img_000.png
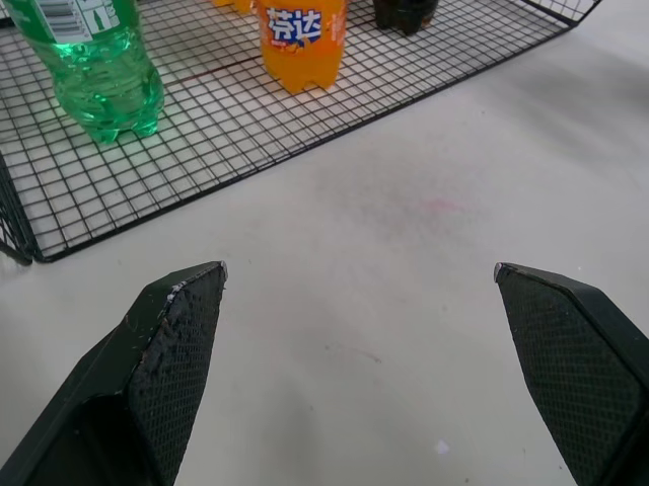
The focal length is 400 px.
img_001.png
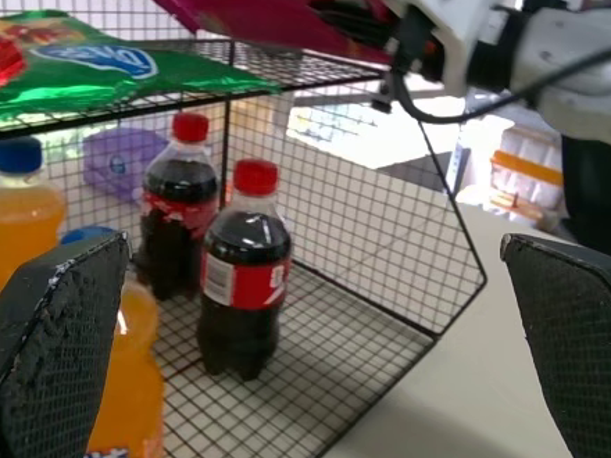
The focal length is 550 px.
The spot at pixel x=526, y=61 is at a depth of 11.2 inches.
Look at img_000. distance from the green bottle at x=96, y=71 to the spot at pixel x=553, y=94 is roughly 12.6 inches
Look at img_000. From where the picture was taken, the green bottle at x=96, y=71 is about 9.0 inches away.
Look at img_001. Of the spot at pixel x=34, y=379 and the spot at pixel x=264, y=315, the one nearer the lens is the spot at pixel x=34, y=379.
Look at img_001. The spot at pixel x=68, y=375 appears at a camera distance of 2.8 inches.
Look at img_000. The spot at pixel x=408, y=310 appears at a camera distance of 7.6 inches.
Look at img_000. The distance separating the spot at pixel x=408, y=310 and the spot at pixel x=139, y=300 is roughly 5.6 inches.
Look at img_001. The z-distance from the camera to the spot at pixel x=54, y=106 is 7.5 inches.
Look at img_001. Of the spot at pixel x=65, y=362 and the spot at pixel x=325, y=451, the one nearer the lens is the spot at pixel x=65, y=362.
